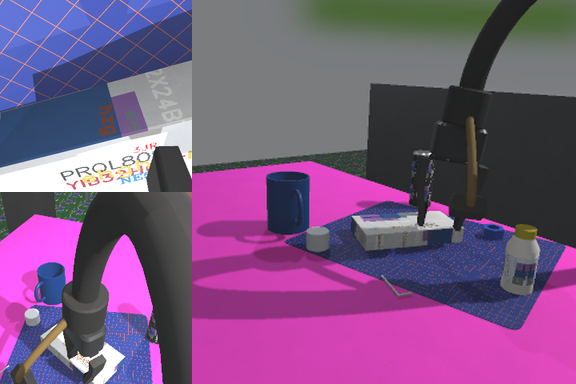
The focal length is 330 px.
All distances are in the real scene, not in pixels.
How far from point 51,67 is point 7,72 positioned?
0.02 metres

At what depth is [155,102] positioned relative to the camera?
13.7 centimetres

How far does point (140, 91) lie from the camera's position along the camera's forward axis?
0.467 feet

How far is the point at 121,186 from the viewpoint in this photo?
0.16 meters

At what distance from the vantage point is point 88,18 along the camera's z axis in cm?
12.4

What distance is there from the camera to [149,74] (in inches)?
5.81

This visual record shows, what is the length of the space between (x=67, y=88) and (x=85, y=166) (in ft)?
0.12

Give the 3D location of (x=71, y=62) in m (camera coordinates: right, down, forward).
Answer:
(-0.010, -0.014, 0.138)

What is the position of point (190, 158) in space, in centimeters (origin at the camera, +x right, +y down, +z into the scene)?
(4.2, 2.8, 15.1)

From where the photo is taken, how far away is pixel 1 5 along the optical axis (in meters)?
0.11

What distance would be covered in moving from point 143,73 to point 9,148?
0.221 ft

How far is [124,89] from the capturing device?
14.5cm

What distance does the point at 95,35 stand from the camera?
13.0 cm

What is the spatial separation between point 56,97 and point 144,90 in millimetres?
39

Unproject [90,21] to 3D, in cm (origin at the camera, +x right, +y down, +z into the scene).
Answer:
(-0.2, -2.8, 12.5)

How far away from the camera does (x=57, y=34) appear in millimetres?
126
